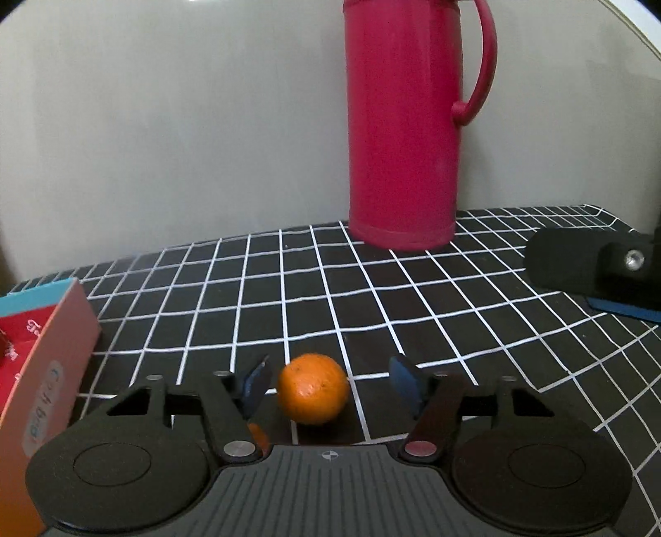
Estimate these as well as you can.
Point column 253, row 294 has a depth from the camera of 27 cm.
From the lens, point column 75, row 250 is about 36 cm away.
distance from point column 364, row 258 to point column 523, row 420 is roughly 26 cm
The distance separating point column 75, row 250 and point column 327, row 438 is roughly 48 cm.
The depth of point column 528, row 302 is 24 cm.
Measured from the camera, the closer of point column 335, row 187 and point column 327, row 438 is point column 327, row 438.
